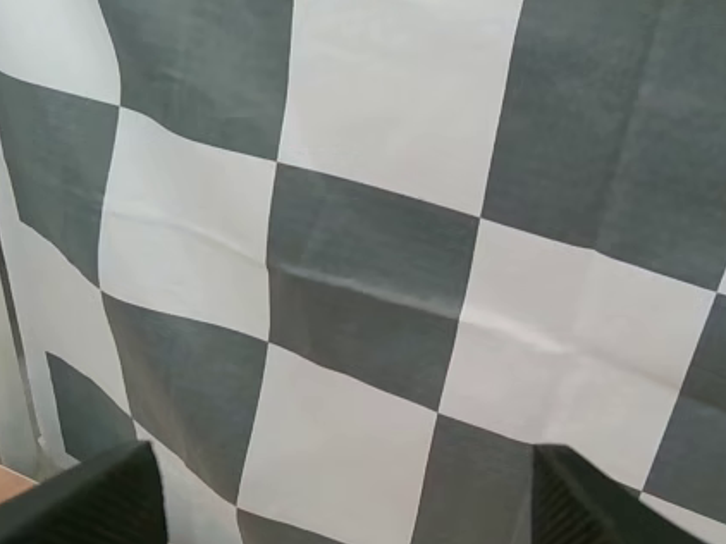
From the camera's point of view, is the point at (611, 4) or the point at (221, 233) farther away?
Comparing the point at (221, 233) with the point at (611, 4), the object at greater depth is the point at (221, 233).
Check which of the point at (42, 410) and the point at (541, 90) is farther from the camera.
When the point at (42, 410) and the point at (541, 90) are compared by camera distance, the farther is the point at (42, 410).
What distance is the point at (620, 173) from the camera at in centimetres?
The point at (620, 173) lies at roughly 38.6 centimeters from the camera.
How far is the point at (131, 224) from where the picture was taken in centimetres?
Relative to the camera, the point at (131, 224) sits at a depth of 57.1 centimeters.
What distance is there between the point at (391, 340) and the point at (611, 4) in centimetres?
The vector from the point at (391, 340) to the point at (611, 4) has a length of 27.0 centimeters.
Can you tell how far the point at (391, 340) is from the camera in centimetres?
The depth of the point at (391, 340) is 50.2 centimeters.
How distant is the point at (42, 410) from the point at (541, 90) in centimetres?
Taking depth into account, the point at (541, 90) and the point at (42, 410) are 71.0 centimeters apart.
